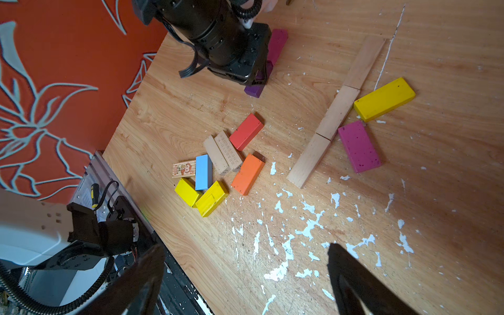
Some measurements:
- If paint floods the photo upward from the bottom, does the purple block located at (363, 155) stay clear of it longer than the yellow block located at (394, 94)?
- No
- To push the purple block located at (363, 155) away from the red block located at (251, 126), should I put my hand on the right or left side of the purple block located at (363, 155), as seen from the camera?
- Left
- If you listed the objects in the order a Hebrew reader scans a line, which comes first, the yellow block located at (394, 94) or the red block located at (251, 126)?
- The yellow block
- Facing the lens head-on, would the yellow block located at (394, 94) be off to your right or left?
- Left
